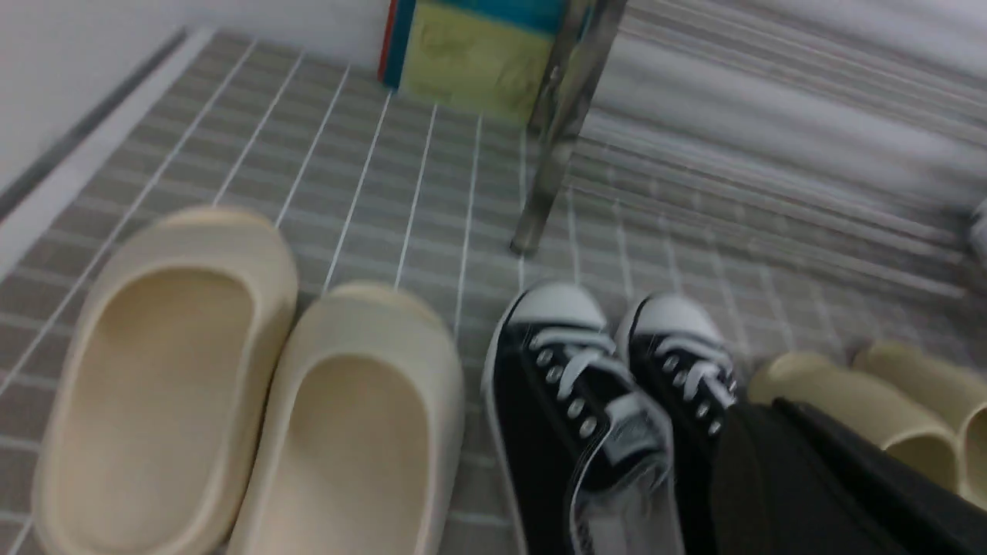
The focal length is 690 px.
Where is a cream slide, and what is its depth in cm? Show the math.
Location: (361, 438)
Opposite edges: (267, 410), (458, 457)
Apparent span = sqrt((458 - 267)^2 + (457 - 410)^2) = 197 px
True span: about 10.4 cm
Depth = focal length * true span / apparent span = 690 * 10.4 / 197 = 36.4 cm
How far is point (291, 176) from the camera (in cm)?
55.8
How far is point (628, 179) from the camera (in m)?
0.704
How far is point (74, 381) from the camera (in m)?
0.346
